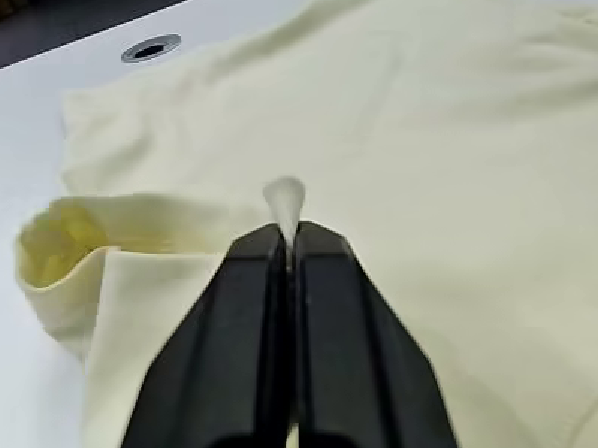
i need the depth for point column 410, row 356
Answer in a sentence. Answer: The estimated depth of point column 410, row 356 from the camera is 64 millimeters.
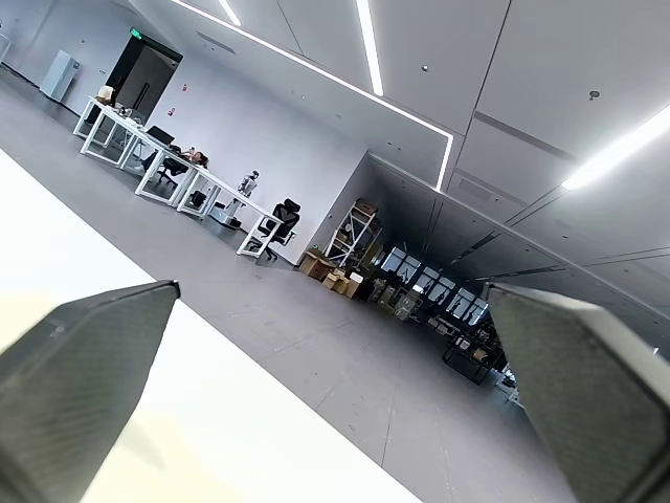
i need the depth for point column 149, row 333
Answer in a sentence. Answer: The estimated depth of point column 149, row 333 from the camera is 85 millimeters.
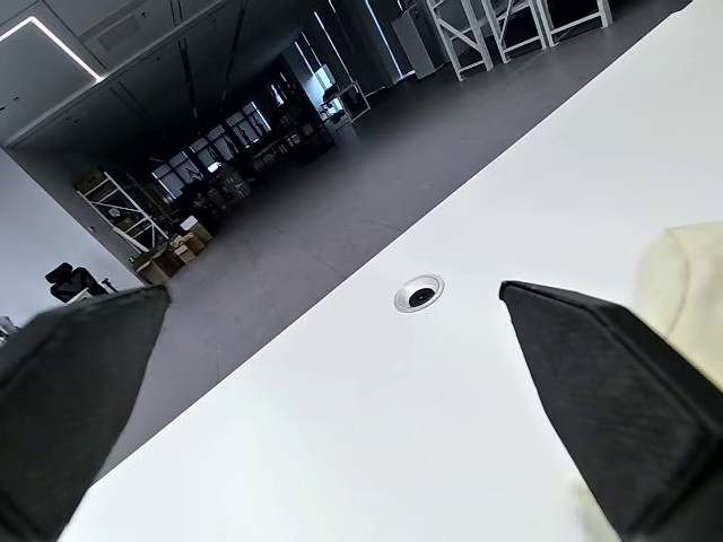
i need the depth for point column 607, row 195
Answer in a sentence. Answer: The estimated depth of point column 607, row 195 from the camera is 403 millimeters.
